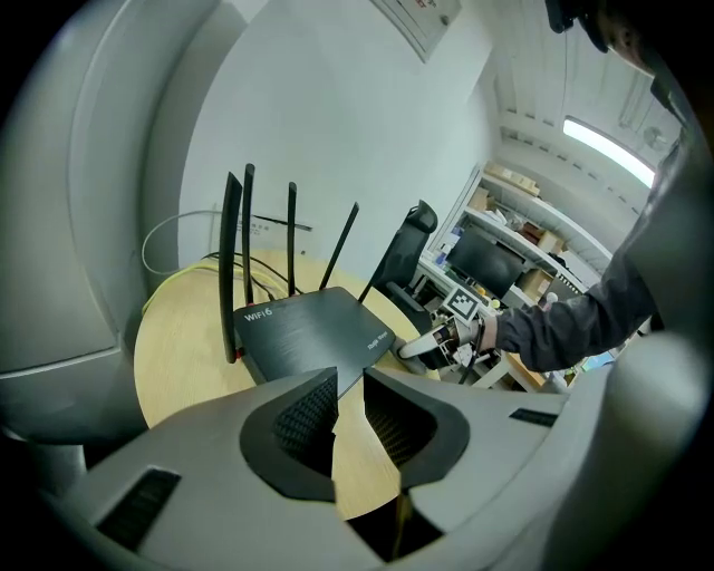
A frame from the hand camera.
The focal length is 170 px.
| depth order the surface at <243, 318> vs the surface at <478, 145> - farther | the surface at <478, 145> |
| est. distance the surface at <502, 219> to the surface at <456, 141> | 100 centimeters |
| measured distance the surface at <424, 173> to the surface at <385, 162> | 31 centimeters |
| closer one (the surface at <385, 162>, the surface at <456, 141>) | the surface at <385, 162> |
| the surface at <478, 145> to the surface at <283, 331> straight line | 231 centimeters |
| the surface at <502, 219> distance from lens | 142 centimeters |
